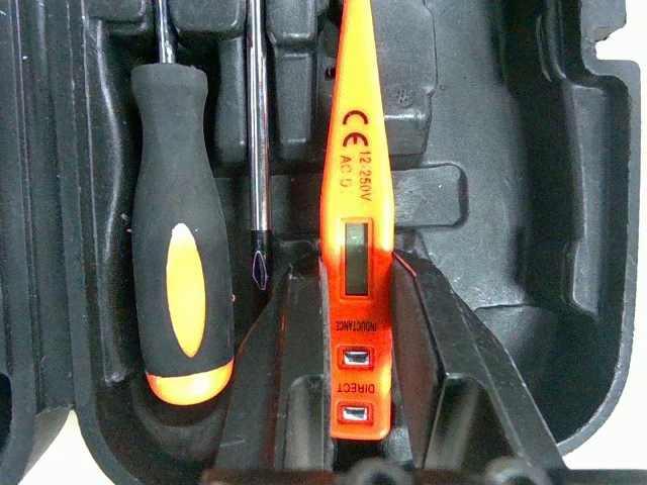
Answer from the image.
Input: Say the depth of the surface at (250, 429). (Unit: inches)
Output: I'd estimate 2.1 in.
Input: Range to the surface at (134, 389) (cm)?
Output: I'd estimate 9.3 cm.
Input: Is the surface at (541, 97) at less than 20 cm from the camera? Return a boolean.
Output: True
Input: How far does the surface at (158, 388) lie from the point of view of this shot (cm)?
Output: About 9.1 cm.
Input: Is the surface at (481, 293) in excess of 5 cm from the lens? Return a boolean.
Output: True
